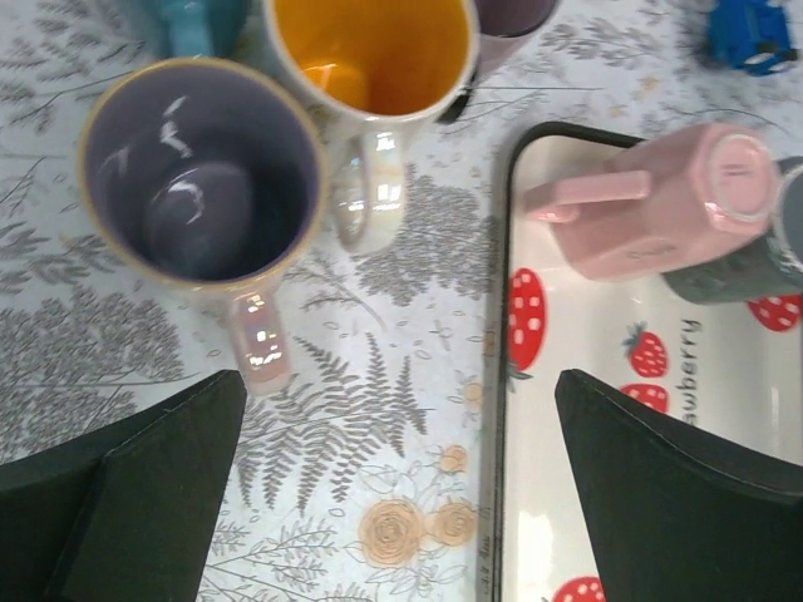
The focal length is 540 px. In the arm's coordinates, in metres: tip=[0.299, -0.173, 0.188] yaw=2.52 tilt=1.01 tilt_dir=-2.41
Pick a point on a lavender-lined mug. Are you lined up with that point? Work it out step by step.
Lavender-lined mug: at (201, 188)
Going straight down, the gripper lands at: (309, 366)
Gap right in the image ~ -0.063 m
Gap up in the image ~ 0.099 m
Image right, in the arm's axes = (cos(yaw), sin(yaw)) = (cos(2.52), sin(2.52)) = (-0.813, 0.582)
Image up, in the arm's axes = (-sin(yaw), cos(yaw)) = (-0.582, -0.813)
Move = gap right * image right + gap up * image up = -0.063 * (-0.813, 0.582) + 0.099 * (-0.582, -0.813) = (-0.006, -0.117) m
Target = tip + move = (0.299, -0.173) + (-0.006, -0.117) = (0.293, -0.290) m
Distance to move = sqrt((-0.006)**2 + (-0.117)**2) = 0.117 m
Lined up (within 0.02 m)? 0.117 >= 0.02, so no
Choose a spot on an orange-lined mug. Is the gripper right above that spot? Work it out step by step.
Orange-lined mug: at (379, 57)
Going straight down, the gripper lands at: (309, 366)
Gap right in the image ~ 0.028 m
Gap up in the image ~ 0.172 m
Image right, in the arm's axes = (cos(yaw), sin(yaw)) = (cos(2.52), sin(2.52)) = (-0.813, 0.582)
Image up, in the arm's axes = (-sin(yaw), cos(yaw)) = (-0.582, -0.813)
Move = gap right * image right + gap up * image up = 0.028 * (-0.813, 0.582) + 0.172 * (-0.582, -0.813) = (-0.123, -0.124) m
Target = tip + move = (0.299, -0.173) + (-0.123, -0.124) = (0.176, -0.297) m
Distance to move = sqrt((-0.123)**2 + (-0.124)**2) = 0.175 m
Lined up (within 0.02 m)? 0.175 >= 0.02, so no
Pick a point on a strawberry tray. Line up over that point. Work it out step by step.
Strawberry tray: at (501, 314)
Going straight down, the gripper lands at: (309, 366)
Gap right in the image ~ 0.115 m
Gap up in the image ~ 0.032 m
Image right, in the arm's axes = (cos(yaw), sin(yaw)) = (cos(2.52), sin(2.52)) = (-0.813, 0.582)
Image up, in the arm's axes = (-sin(yaw), cos(yaw)) = (-0.582, -0.813)
Move = gap right * image right + gap up * image up = 0.115 * (-0.813, 0.582) + 0.032 * (-0.582, -0.813) = (-0.112, 0.041) m
Target = tip + move = (0.299, -0.173) + (-0.112, 0.041) = (0.187, -0.132) m
Distance to move = sqrt((-0.112)**2 + 0.041**2) = 0.119 m
Lined up already (within 0.02 m)? 0.119 >= 0.02, so no
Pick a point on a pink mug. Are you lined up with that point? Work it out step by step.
Pink mug: at (661, 207)
Going straight down, the gripper lands at: (309, 366)
Gap right in the image ~ 0.167 m
Gap up in the image ~ 0.083 m
Image right, in the arm's axes = (cos(yaw), sin(yaw)) = (cos(2.52), sin(2.52)) = (-0.813, 0.582)
Image up, in the arm's axes = (-sin(yaw), cos(yaw)) = (-0.582, -0.813)
Move = gap right * image right + gap up * image up = 0.167 * (-0.813, 0.582) + 0.083 * (-0.582, -0.813) = (-0.184, 0.030) m
Target = tip + move = (0.299, -0.173) + (-0.184, 0.030) = (0.115, -0.143) m
Distance to move = sqrt((-0.184)**2 + 0.030**2) = 0.186 m
Lined up (within 0.02 m)? 0.186 >= 0.02, so no
